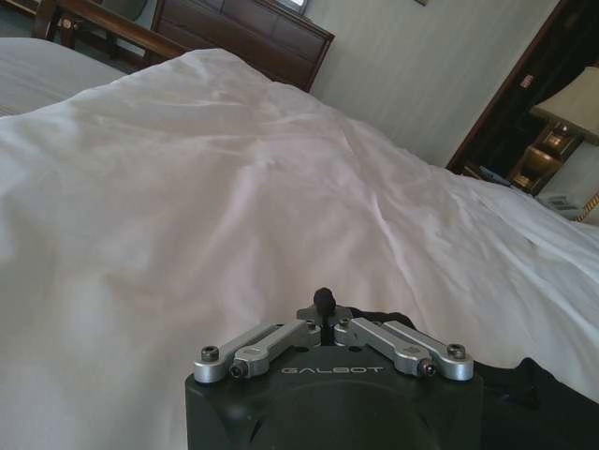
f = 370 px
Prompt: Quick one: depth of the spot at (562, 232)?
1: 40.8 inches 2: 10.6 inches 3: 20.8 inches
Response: 1

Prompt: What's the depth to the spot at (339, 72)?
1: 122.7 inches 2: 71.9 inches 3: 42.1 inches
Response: 1

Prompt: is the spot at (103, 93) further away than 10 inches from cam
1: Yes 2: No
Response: 1

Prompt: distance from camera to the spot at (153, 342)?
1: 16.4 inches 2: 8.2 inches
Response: 2

